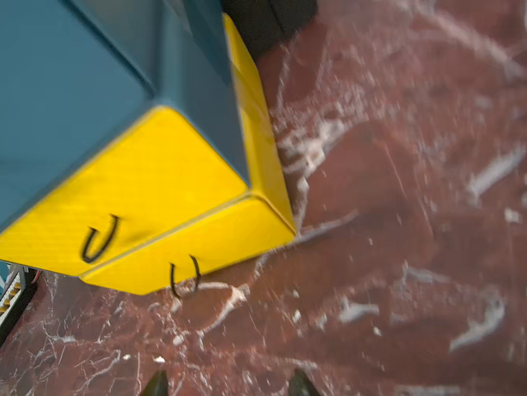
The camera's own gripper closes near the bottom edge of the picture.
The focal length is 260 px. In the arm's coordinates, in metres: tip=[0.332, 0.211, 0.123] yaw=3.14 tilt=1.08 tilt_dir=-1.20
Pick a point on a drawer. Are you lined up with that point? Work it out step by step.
Drawer: pixel (142, 192)
Going straight down, the gripper lands at: (321, 385)
Error right in the picture ≈ -0.047 m
Error up in the picture ≈ 0.087 m
Picture right, in the arm's axes = (cos(yaw), sin(yaw)) = (cos(3.14), sin(3.14)) = (-1.000, 0.002)
Picture up, in the arm's axes = (-sin(yaw), cos(yaw)) = (-0.002, -1.000)
Move = error right · picture right + error up · picture up = -0.047 · (-1.000, 0.002) + 0.087 · (-0.002, -1.000) = (0.047, -0.087) m
New position = tip + move = (0.332, 0.211) + (0.047, -0.087) = (0.379, 0.124) m
Length of the move = √(0.047² + (-0.087)²) = 0.099 m
Lined up (within 0.02 m)? 0.099 ≥ 0.02, so no
